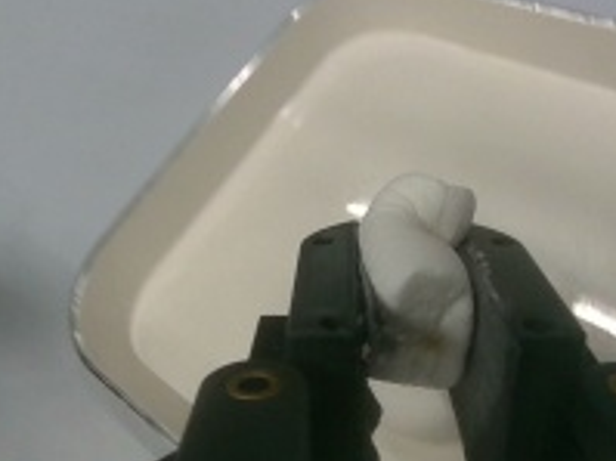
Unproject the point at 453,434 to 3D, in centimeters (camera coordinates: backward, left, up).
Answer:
(-15.2, -3.3, -4.7)

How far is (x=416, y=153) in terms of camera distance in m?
0.197

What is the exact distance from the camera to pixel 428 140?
198 millimetres

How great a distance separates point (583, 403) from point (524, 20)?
14.8 centimetres

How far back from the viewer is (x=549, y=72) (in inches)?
7.59

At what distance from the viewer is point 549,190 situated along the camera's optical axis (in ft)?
0.576

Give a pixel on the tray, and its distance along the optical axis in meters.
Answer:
(614, 140), 0.176 meters

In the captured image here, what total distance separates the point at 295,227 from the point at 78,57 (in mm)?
145

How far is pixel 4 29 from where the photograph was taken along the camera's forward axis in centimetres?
31.9

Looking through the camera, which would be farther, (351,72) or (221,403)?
(351,72)

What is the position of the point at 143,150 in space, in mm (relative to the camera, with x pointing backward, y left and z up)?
(-243, 58, 28)

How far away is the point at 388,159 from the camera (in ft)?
0.656

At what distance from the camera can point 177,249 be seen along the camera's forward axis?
0.211m

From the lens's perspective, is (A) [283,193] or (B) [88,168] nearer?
(A) [283,193]

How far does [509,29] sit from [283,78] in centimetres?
7.3

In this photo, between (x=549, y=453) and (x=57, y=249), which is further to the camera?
(x=57, y=249)

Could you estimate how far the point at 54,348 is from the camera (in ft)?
0.693

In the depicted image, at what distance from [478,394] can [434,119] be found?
13.0cm
